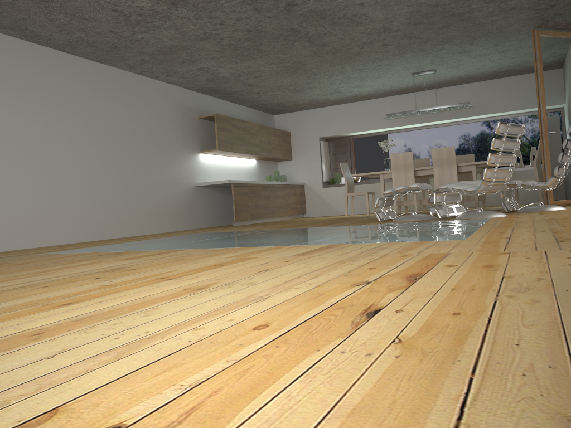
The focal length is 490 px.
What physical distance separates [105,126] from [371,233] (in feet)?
14.6

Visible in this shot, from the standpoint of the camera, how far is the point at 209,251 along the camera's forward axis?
3401mm

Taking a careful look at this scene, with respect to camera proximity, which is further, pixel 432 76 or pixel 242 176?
pixel 242 176

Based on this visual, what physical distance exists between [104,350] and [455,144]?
10.2 m

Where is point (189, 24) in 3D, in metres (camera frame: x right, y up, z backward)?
(-1.10, 2.02, -5.70)

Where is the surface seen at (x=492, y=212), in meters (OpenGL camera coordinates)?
(2.21, -0.14, -5.29)

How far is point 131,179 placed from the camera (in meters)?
7.26

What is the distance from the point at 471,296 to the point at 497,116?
961cm

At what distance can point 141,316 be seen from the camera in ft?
4.30

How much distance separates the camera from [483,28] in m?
6.56

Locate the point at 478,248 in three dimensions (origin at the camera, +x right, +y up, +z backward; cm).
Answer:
(93, -24, -238)

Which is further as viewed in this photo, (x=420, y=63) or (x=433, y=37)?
(x=420, y=63)

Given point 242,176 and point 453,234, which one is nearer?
point 453,234

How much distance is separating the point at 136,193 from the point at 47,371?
6705 millimetres

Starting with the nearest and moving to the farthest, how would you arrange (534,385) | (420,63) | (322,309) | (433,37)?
1. (534,385)
2. (322,309)
3. (433,37)
4. (420,63)

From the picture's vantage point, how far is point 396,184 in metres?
8.09

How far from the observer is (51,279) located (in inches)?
92.5

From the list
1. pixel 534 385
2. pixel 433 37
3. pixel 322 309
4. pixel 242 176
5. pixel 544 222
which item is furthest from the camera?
pixel 242 176

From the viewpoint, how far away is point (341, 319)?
44.2 inches

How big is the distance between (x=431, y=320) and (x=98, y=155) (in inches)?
252

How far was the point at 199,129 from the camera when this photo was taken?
29.2 feet

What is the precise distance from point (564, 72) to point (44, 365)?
7.60m

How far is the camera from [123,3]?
5.03 m
